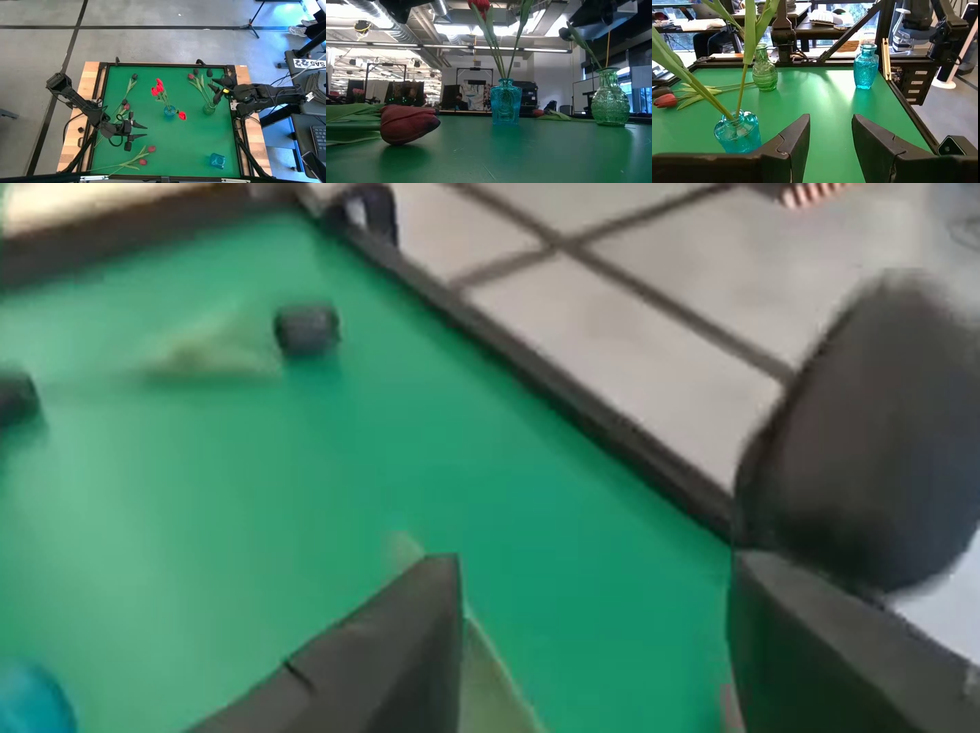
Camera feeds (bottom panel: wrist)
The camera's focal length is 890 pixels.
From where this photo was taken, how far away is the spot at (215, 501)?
52.3 cm.
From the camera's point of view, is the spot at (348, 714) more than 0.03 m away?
Yes.
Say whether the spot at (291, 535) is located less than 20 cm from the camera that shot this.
No.
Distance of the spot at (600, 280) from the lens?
227.3 cm.
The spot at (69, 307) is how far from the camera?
67.8 cm.
